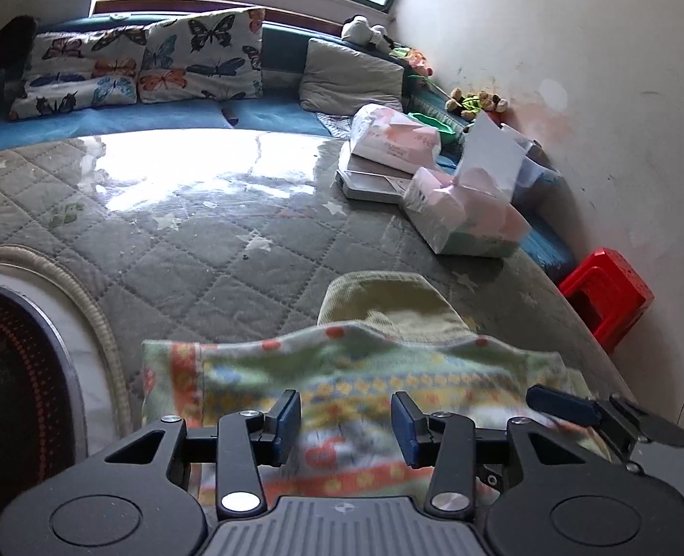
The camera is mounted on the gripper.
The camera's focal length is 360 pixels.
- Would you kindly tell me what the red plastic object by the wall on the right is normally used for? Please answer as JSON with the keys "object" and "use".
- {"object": "stool", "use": "sitting on"}
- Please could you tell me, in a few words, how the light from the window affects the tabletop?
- It causes a bright white glare.
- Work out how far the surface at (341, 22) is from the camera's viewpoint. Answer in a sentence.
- Its depth is about 216.4 centimeters.
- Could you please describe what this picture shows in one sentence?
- A black gripper is in front of a colourful patterned cloth on a table with a grey quilted-look cover, with tissue packs, a blue sofa with cushions, soft toys and a red plastic stool beyond it.
